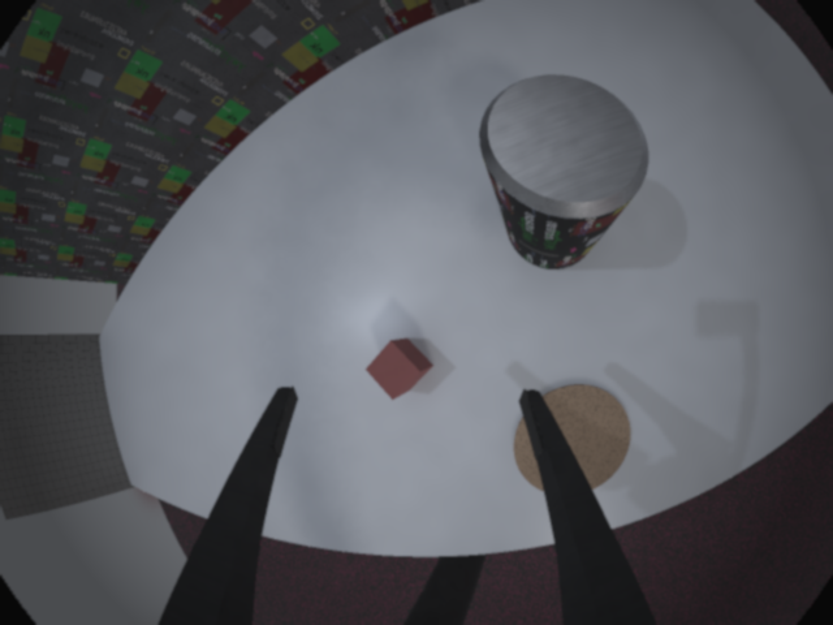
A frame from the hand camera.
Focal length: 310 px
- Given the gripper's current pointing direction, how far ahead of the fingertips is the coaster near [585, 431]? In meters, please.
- Around 0.024 meters to go.
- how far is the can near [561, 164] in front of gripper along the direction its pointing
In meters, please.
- About 0.023 meters along the axis.
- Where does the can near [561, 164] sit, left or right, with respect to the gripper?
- I'm going with right.
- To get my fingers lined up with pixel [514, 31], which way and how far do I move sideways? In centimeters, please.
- My estimate is 10.4 centimeters to the right.
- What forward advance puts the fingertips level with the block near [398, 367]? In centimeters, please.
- Roughly 7.2 centimeters.
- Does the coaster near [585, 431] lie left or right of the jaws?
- Right, I think.
